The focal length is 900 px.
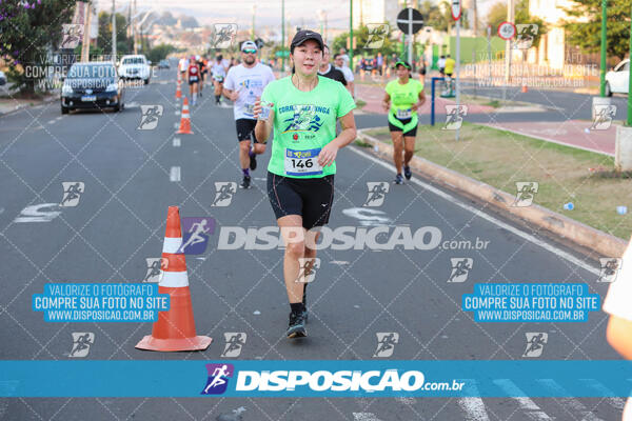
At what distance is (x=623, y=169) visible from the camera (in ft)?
42.1

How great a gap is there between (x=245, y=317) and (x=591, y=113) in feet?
79.7

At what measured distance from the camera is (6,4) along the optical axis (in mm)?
31672

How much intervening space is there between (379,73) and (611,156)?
44.6 meters

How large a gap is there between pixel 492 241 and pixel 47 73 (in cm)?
3384

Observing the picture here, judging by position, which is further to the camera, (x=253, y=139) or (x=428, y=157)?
(x=428, y=157)

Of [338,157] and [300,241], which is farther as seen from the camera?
[338,157]

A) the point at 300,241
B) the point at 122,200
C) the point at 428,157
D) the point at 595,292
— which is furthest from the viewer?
the point at 428,157

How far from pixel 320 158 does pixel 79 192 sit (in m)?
7.68

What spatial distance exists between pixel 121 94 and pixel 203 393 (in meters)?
26.9

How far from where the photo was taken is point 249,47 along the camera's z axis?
40.5ft

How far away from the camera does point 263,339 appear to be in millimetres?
6109

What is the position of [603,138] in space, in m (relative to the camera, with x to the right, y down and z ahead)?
(6.12, -1.54, 19.25)

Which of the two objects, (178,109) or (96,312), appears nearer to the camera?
(96,312)

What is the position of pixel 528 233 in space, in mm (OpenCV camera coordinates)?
(2356, 251, 10016)

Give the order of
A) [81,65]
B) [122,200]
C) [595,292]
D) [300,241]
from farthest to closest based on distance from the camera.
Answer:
1. [81,65]
2. [122,200]
3. [595,292]
4. [300,241]

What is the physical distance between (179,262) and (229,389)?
1.16m

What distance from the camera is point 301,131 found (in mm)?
6199

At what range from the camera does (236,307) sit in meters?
6.88

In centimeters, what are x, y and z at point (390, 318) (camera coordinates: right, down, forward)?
(55, 80, 666)

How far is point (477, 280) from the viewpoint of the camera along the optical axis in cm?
786

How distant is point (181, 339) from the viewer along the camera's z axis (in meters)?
5.90

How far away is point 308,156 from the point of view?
6203 mm
